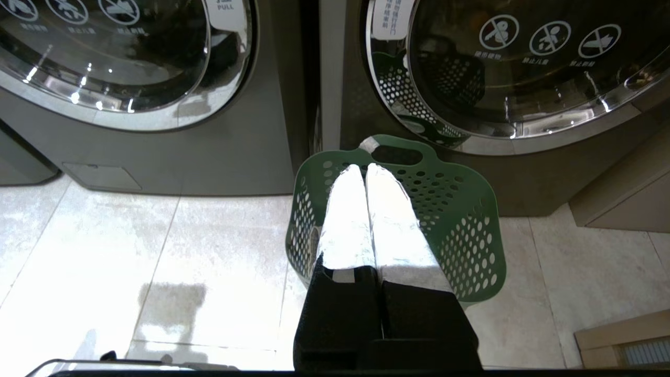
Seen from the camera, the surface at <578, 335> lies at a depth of 79cm.
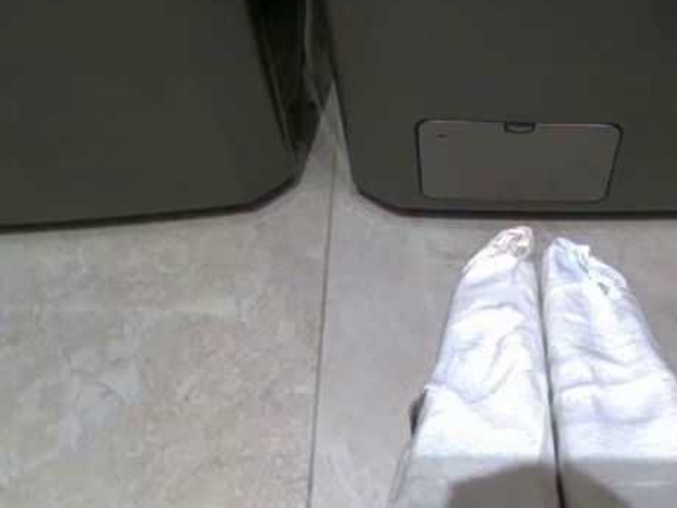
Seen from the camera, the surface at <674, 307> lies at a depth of 82cm.
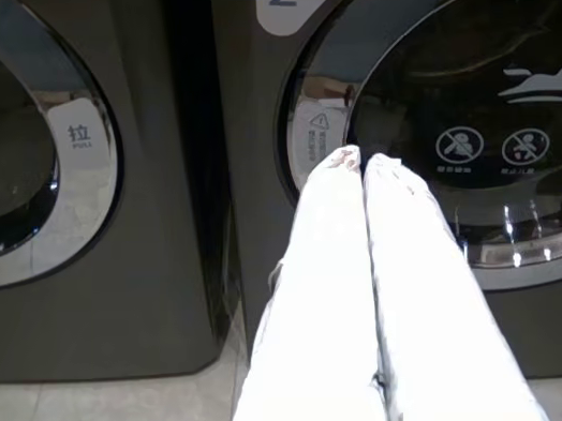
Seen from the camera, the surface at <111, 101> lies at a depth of 76cm.
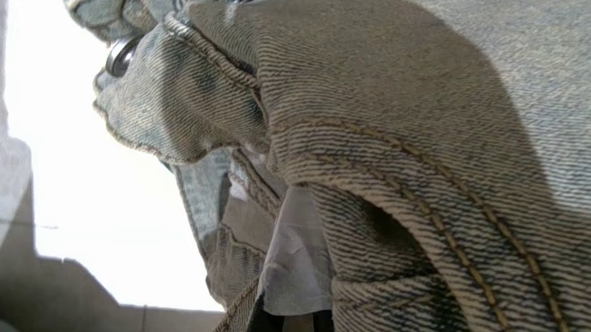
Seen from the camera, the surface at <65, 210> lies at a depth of 58cm.
